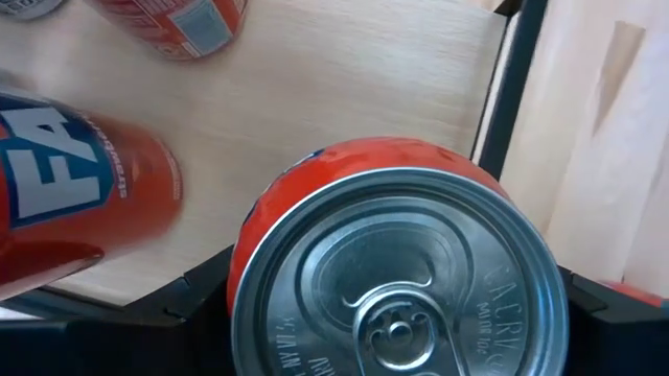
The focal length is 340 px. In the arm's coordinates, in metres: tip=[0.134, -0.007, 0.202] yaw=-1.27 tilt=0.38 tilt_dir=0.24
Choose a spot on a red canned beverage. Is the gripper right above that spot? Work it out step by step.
Red canned beverage: at (395, 281)
Spot straight below the gripper: (367, 249)
Gap right in the picture ≈ 0.002 m
Gap up in the picture ≈ -0.002 m
Picture right, in the arm's axes = (cos(yaw), sin(yaw)) = (cos(-1.27), sin(-1.27)) = (0.296, -0.955)
Picture up, in the arm's axes = (-sin(yaw), cos(yaw)) = (0.955, 0.296)
Move = gap right · picture right + gap up · picture up = 0.002 · (0.296, -0.955) + (-0.002) · (0.955, 0.296) = (-0.001, -0.003) m
Goal = tip + move = (0.134, -0.007) + (-0.001, -0.003) = (0.133, -0.010) m
Length of the move = √((-0.001)² + (-0.003)²) = 0.003 m
Lined up (within 0.02 m)? 0.003 < 0.02, so yes
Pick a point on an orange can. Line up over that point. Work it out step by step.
Orange can: at (91, 178)
Spot straight below the gripper: (367, 249)
Gap right in the picture ≈ -0.083 m
Gap up in the picture ≈ 0.023 m
Picture right, in the arm's axes = (cos(yaw), sin(yaw)) = (cos(-1.27), sin(-1.27)) = (0.296, -0.955)
Picture up, in the arm's axes = (-sin(yaw), cos(yaw)) = (0.955, 0.296)
Move = gap right · picture right + gap up · picture up = -0.083 · (0.296, -0.955) + 0.023 · (0.955, 0.296) = (-0.003, 0.086) m
Goal = tip + move = (0.134, -0.007) + (-0.003, 0.086) = (0.131, 0.079) m
Length of the move = √((-0.003)² + 0.086²) = 0.086 m
Lined up to begin with (within 0.02 m)? 0.086 ≥ 0.02, so no
